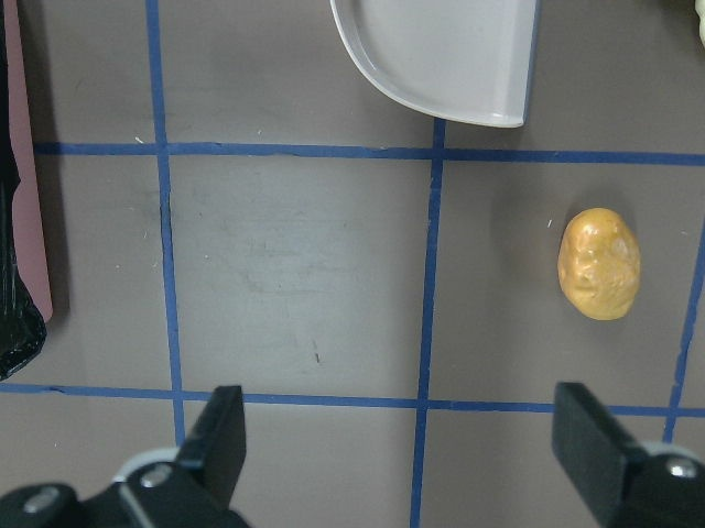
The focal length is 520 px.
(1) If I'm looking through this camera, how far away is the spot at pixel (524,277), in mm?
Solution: Roughly 463 mm from the viewpoint.
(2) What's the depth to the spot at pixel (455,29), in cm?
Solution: It's 41.3 cm away.
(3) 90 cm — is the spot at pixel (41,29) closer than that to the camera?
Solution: Yes
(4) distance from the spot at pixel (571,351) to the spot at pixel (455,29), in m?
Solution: approx 0.303 m
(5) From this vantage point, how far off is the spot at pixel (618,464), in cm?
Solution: About 10.9 cm from the camera.
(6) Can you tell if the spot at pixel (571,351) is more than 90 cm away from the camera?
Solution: No
